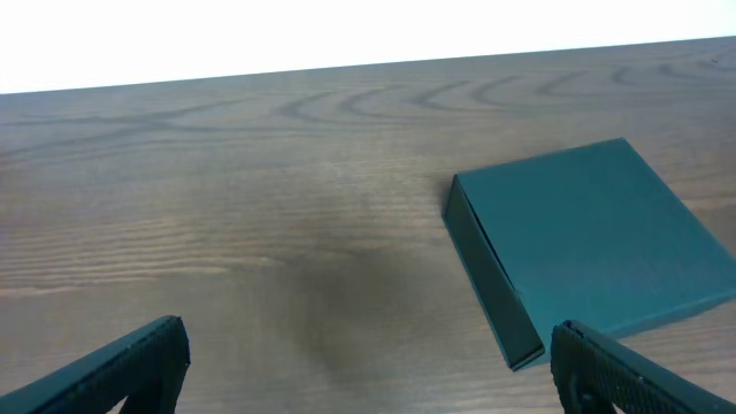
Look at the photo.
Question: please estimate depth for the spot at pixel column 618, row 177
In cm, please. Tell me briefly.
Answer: Around 37.2 cm.

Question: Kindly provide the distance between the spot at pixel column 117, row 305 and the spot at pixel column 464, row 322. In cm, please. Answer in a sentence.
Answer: They're about 35.4 cm apart.

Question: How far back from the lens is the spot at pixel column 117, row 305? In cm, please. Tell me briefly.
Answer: About 38.0 cm.

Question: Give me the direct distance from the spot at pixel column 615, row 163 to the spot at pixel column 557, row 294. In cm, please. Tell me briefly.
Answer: About 17.3 cm.

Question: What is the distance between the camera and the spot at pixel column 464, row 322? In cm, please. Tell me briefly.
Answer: Roughly 37.4 cm from the viewpoint.

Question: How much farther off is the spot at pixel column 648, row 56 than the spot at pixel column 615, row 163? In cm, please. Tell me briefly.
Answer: 25.0 cm more distance.

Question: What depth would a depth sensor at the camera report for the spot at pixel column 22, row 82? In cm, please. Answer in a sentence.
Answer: Its depth is about 56.2 cm.

